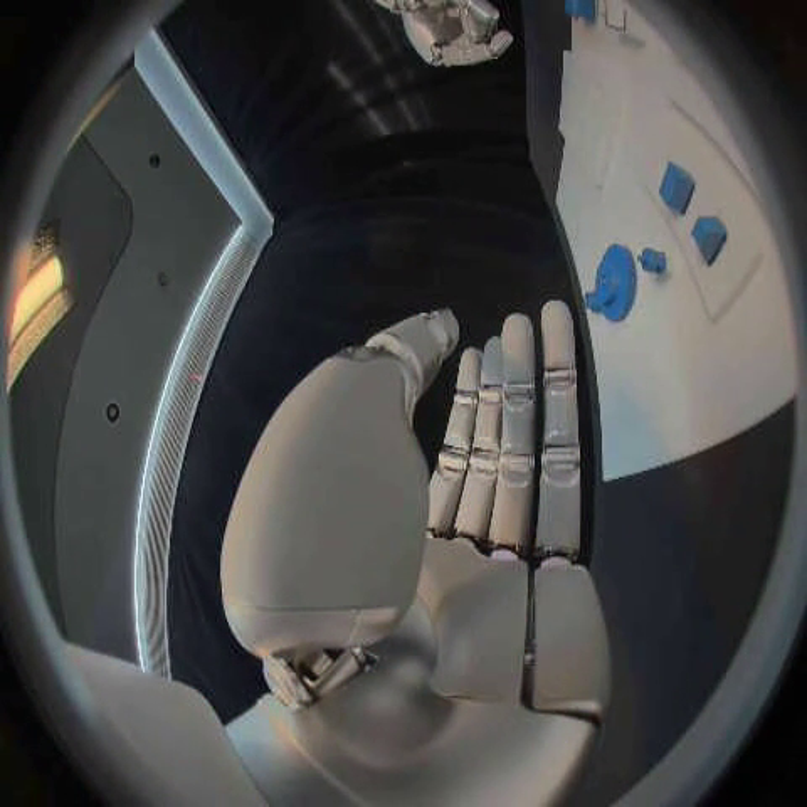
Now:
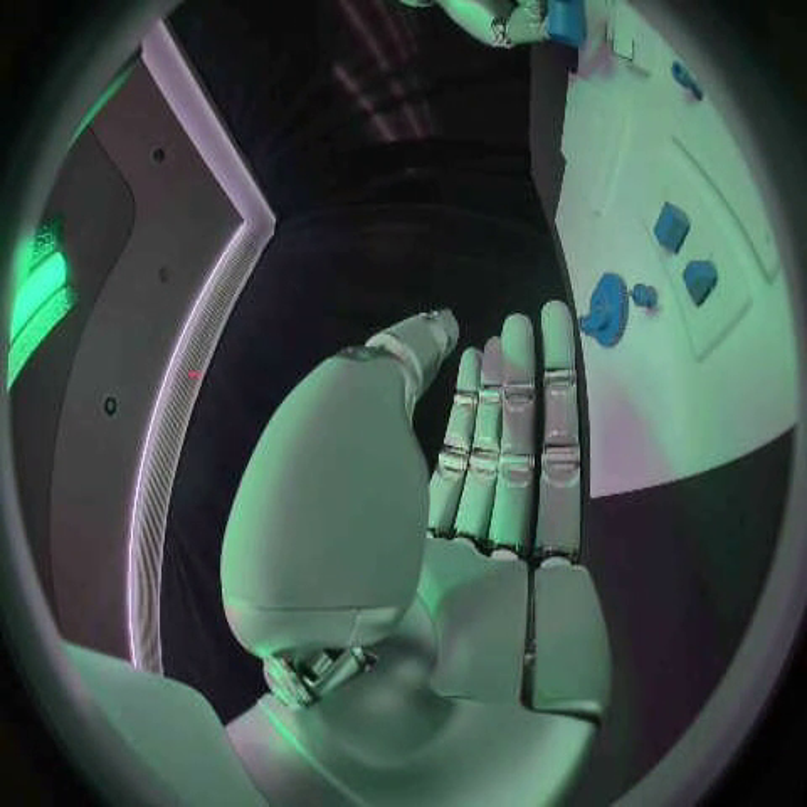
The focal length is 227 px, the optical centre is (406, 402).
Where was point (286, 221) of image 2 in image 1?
[284, 220]
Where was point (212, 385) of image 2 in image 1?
[214, 388]
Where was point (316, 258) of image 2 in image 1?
[315, 255]
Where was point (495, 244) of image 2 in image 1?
[495, 234]
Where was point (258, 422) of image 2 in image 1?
[259, 422]
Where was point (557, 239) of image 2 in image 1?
[558, 220]
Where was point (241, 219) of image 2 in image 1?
[239, 220]
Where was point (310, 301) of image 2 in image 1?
[309, 299]
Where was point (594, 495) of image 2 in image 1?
[605, 478]
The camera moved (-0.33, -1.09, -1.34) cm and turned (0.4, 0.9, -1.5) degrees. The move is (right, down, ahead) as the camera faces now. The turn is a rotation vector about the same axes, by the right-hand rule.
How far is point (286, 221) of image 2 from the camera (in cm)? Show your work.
Same point in image 1: (284, 220)
Lens distortion: too large to triangulate
Depth ≈ 122.1 cm
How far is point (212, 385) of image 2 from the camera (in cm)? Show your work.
Same point in image 1: (214, 388)
Lens distortion: too large to triangulate
Depth ≈ 97.8 cm
